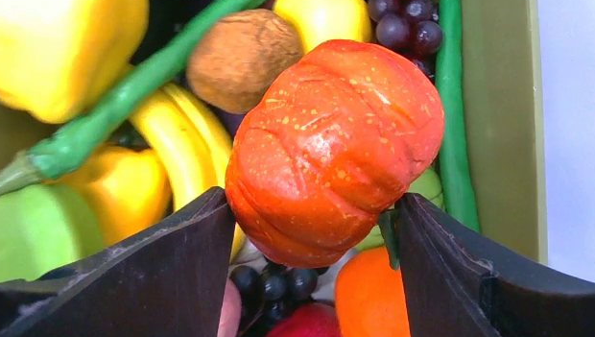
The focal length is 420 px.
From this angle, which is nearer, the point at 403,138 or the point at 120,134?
the point at 403,138

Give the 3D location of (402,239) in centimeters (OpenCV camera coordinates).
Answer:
(2.7, 1.8, 10.4)

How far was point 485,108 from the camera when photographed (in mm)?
222

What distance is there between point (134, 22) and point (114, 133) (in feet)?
0.238

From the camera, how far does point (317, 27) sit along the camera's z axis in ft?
0.807

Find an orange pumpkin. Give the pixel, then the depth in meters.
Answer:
(336,148), 0.109 meters

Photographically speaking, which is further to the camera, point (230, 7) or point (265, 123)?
point (230, 7)

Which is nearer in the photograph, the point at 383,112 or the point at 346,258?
the point at 383,112

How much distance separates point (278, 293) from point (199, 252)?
0.176 m

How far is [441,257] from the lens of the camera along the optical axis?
8.3cm

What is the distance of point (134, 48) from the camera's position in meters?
0.225

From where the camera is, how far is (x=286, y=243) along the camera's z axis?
12.3 centimetres

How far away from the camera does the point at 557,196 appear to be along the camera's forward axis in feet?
0.947

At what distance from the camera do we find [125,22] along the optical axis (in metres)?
0.201

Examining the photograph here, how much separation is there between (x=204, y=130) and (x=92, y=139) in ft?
0.204

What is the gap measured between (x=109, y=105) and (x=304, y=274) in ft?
0.476

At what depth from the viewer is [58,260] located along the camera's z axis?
0.203 metres

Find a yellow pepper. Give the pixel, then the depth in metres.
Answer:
(43, 12), 0.176 metres

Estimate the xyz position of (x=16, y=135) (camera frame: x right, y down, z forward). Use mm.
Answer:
(-152, -18, 232)
